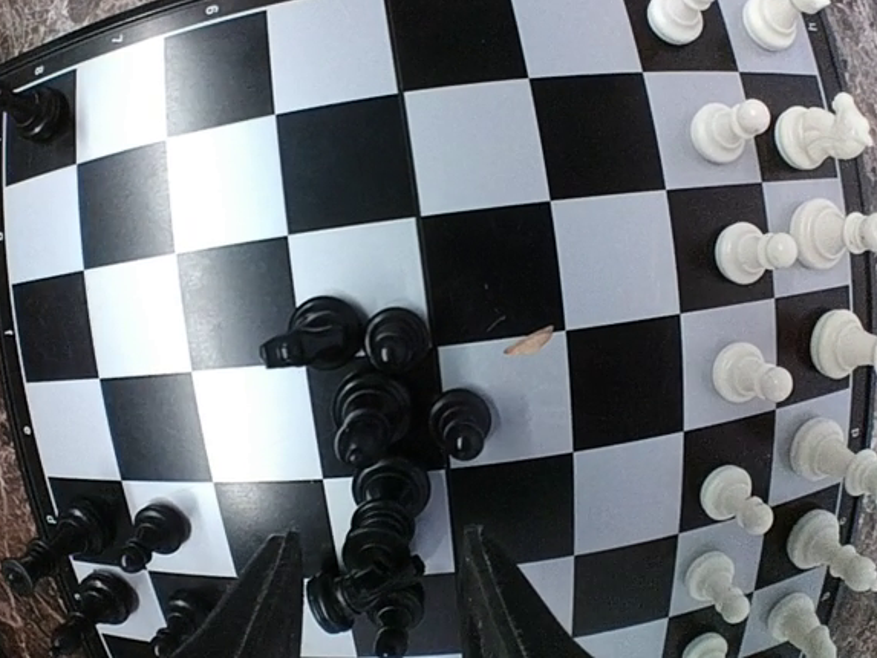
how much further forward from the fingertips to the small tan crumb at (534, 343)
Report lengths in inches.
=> 1.7
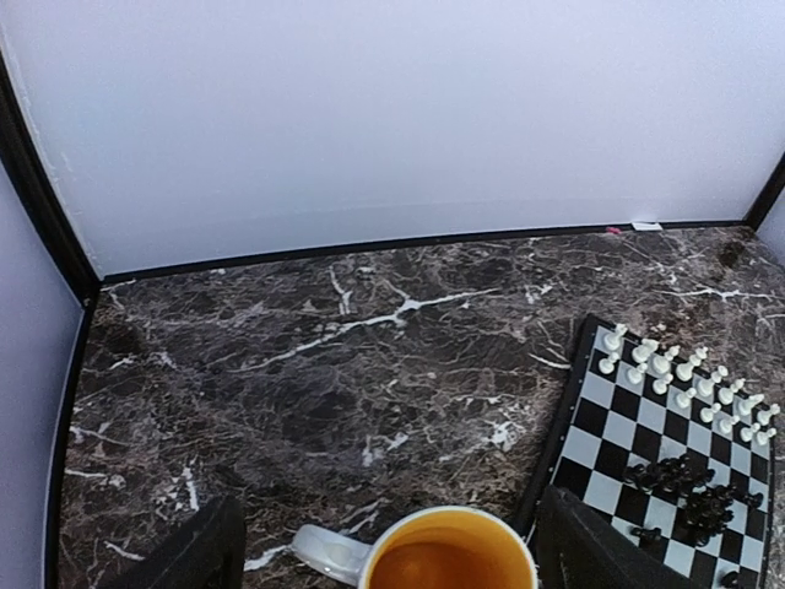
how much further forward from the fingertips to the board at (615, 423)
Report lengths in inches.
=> 7.7
